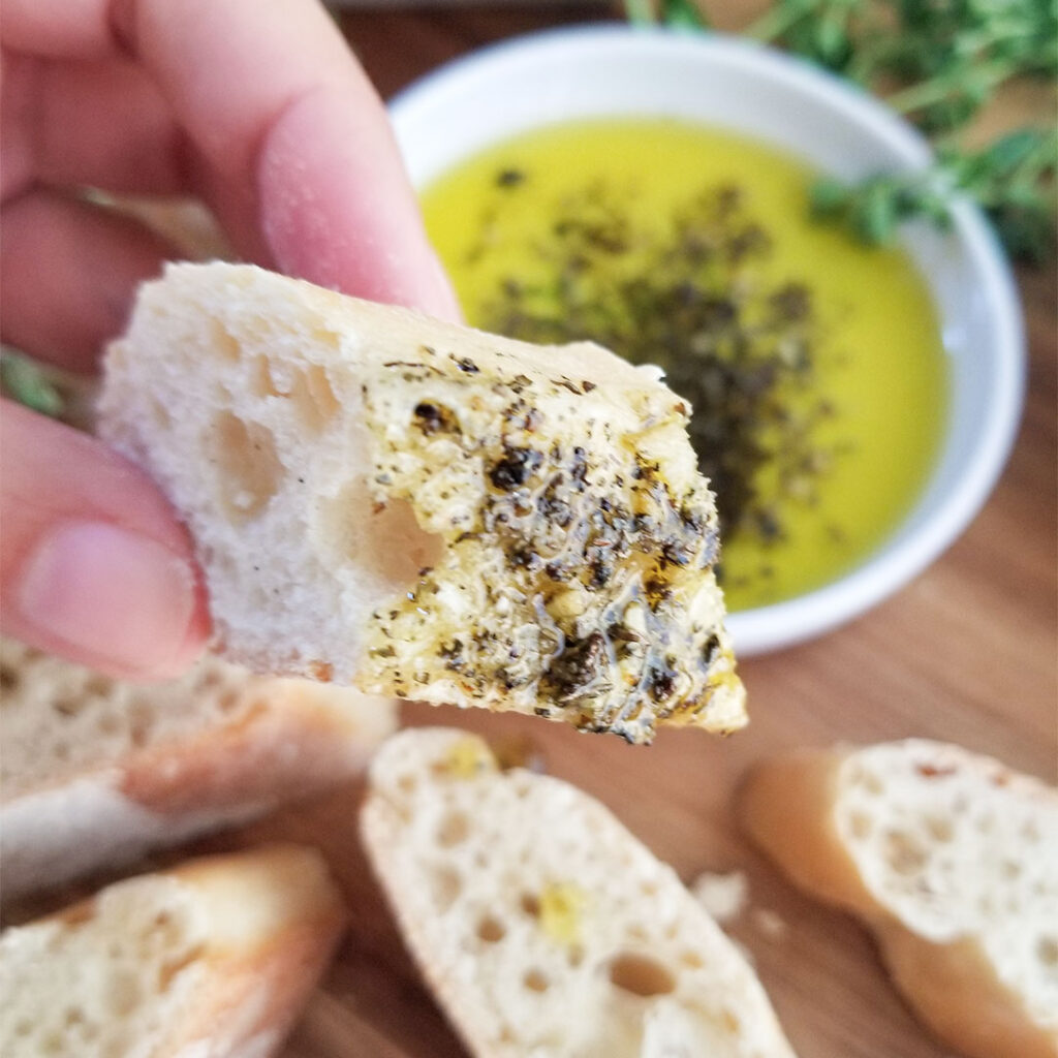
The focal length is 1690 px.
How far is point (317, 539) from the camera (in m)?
0.163
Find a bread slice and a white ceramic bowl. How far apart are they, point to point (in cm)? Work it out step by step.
Bread slice: at (428, 501), depth ≈ 15.7 cm
White ceramic bowl: at (802, 132), depth ≈ 25.8 cm
Difference across the image ≈ 7.7 cm
Depth difference = 25.8 − 15.7 = 10.1 cm
Straight-line distance = √(difference across the image² + depth difference²) = √(7.7² + 10.1²) = 12.7 cm
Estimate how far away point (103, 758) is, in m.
0.208
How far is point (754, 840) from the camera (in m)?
0.218
